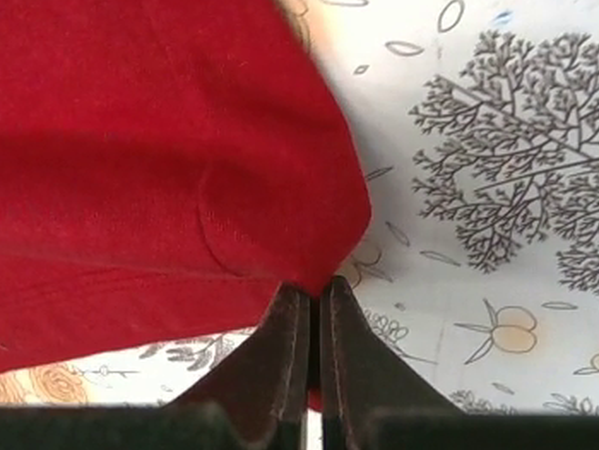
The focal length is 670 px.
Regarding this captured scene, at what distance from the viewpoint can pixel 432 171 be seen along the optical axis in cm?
15.5

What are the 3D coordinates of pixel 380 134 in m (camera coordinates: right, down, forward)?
(0.019, -0.021, 0.155)

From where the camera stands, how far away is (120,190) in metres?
0.172

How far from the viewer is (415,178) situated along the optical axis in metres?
0.158

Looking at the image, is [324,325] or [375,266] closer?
[324,325]

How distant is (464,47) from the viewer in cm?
13.8

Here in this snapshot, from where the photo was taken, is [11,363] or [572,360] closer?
[572,360]

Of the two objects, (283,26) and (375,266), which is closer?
(283,26)

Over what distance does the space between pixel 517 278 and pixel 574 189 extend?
0.091 ft

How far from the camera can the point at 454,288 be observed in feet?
0.558

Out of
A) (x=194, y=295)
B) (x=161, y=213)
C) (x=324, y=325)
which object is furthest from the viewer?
(x=194, y=295)

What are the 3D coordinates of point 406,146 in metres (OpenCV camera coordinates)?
(0.025, -0.018, 0.155)

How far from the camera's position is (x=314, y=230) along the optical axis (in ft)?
0.505

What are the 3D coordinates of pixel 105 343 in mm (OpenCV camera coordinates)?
(-65, 40, 230)

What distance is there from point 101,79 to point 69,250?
49mm

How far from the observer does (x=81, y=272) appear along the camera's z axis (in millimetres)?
211

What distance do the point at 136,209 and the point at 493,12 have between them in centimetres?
9.6

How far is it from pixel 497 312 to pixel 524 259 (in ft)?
0.059

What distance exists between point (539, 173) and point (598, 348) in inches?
1.95

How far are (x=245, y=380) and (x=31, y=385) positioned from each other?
8.22 inches

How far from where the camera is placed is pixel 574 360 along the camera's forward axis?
0.168 meters

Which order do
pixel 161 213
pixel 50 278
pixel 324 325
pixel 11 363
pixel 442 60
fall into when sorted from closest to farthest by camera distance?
pixel 324 325
pixel 442 60
pixel 161 213
pixel 50 278
pixel 11 363

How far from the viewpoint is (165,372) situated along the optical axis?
231 mm
